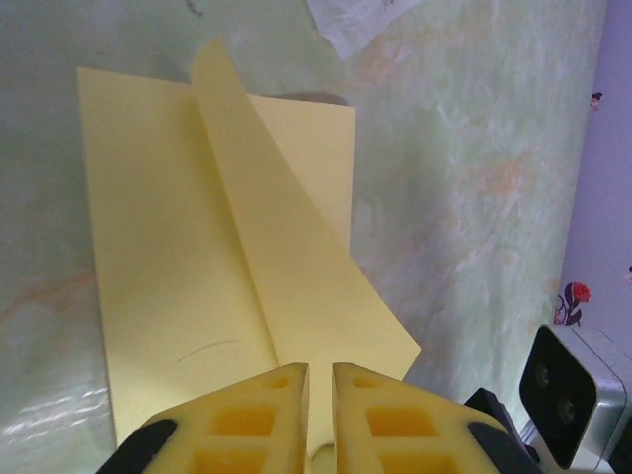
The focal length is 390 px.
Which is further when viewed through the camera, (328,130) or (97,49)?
(328,130)

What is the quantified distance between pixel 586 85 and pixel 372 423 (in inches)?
23.35

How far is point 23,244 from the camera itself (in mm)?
83

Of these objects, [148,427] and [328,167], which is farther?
[328,167]

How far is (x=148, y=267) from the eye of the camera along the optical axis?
10.4 centimetres

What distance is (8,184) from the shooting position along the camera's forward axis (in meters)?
0.08

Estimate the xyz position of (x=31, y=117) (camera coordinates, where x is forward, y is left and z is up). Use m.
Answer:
(0.081, 0.060, 0.025)

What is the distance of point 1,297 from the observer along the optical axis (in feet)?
0.27

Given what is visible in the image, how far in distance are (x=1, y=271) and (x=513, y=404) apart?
1.714ft

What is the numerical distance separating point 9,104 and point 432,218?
19.7 cm

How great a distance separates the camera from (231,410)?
0.07m

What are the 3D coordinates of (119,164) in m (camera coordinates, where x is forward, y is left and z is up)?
(0.095, 0.048, 0.018)

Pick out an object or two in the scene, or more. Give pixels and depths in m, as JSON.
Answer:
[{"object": "yellow paper", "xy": [197, 247], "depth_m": 0.114}]

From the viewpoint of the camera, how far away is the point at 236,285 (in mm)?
126

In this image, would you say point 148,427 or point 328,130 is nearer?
point 148,427

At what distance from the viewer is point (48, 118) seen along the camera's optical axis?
83 millimetres

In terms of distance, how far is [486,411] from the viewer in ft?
0.64

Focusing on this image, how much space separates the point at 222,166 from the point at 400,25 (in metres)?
0.12
